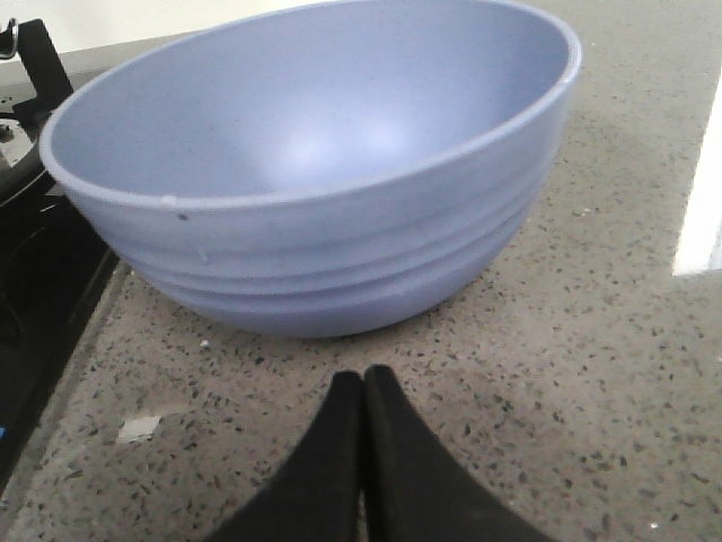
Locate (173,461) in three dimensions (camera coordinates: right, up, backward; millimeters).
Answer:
(-52, -55, -151)

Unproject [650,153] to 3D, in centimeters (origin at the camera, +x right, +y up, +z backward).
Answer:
(12.3, 4.6, -24.1)

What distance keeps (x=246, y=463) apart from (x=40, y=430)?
2.66 inches

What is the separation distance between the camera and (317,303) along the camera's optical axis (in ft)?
0.42

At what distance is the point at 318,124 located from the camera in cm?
24.6

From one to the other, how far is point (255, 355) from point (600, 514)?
106mm

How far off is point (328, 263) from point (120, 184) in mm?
96

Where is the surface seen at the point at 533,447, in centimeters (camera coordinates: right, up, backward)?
(4.2, -4.7, -14.0)

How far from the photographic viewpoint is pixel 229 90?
0.747 feet

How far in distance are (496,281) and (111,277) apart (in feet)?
0.49

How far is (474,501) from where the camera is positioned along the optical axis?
0.224 ft

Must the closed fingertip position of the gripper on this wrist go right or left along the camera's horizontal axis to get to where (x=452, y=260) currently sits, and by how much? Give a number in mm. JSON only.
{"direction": "right", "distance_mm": 20}

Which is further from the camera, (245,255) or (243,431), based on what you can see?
(243,431)

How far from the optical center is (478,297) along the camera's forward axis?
0.606ft

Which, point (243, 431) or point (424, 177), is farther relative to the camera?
point (243, 431)

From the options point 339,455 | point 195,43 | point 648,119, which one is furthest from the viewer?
point 648,119

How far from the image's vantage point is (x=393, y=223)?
0.11 meters

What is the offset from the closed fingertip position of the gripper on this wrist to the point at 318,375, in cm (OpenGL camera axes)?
(-1.5, -0.3, -5.0)

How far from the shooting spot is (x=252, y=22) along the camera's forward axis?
0.748ft

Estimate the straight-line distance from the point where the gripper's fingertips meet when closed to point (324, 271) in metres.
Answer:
0.03

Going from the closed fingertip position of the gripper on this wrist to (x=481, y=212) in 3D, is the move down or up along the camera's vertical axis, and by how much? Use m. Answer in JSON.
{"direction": "up", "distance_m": 0.042}

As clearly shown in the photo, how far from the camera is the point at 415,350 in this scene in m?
0.17

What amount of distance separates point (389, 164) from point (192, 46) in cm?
8.9

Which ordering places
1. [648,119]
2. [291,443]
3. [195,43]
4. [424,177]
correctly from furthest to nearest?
[648,119]
[195,43]
[291,443]
[424,177]

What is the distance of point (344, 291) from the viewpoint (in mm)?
125

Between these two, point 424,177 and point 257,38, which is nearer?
point 424,177

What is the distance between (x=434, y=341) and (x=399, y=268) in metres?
0.06
